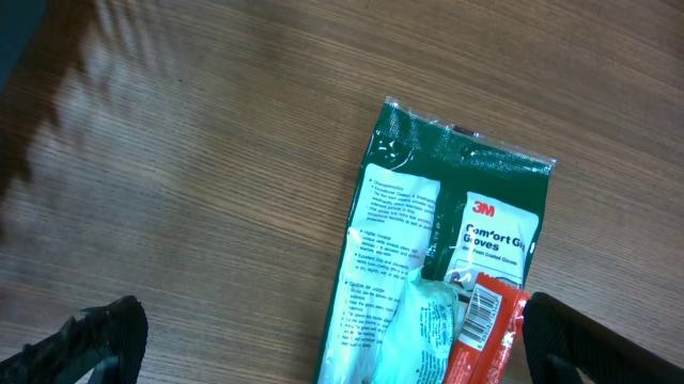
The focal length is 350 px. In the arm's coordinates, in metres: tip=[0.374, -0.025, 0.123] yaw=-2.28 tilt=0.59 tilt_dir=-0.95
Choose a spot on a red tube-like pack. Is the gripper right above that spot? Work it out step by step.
Red tube-like pack: at (493, 325)
Spot straight below the gripper: (309, 267)
Gap right in the image ≈ 0.097 m
Gap up in the image ≈ -0.027 m
Image right, in the arm's axes = (cos(yaw), sin(yaw)) = (cos(-2.28), sin(-2.28)) = (-0.651, -0.759)
Image up, in the arm's axes = (-sin(yaw), cos(yaw)) = (0.759, -0.651)
Move = gap right × image right + gap up × image up = 0.097 × (-0.651, -0.759) + (-0.027) × (0.759, -0.651) = (-0.084, -0.056) m
Target = tip + move = (0.374, -0.025) + (-0.084, -0.056) = (0.290, -0.081) m
Length of the move = √((-0.084)² + (-0.056)²) = 0.101 m
Lined up (within 0.02 m)? 0.101 ≥ 0.02, so no
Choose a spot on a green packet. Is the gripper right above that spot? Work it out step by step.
Green packet: at (445, 219)
Spot straight below the gripper: (309, 267)
Gap right in the image ≈ 0.087 m
Gap up in the image ≈ 0.032 m
Image right, in the arm's axes = (cos(yaw), sin(yaw)) = (cos(-2.28), sin(-2.28)) = (-0.651, -0.759)
Image up, in the arm's axes = (-sin(yaw), cos(yaw)) = (0.759, -0.651)
Move = gap right × image right + gap up × image up = 0.087 × (-0.651, -0.759) + 0.032 × (0.759, -0.651) = (-0.032, -0.087) m
Target = tip + move = (0.374, -0.025) + (-0.032, -0.087) = (0.342, -0.112) m
Length of the move = √((-0.032)² + (-0.087)²) = 0.093 m
Lined up (within 0.02 m)? 0.093 ≥ 0.02, so no
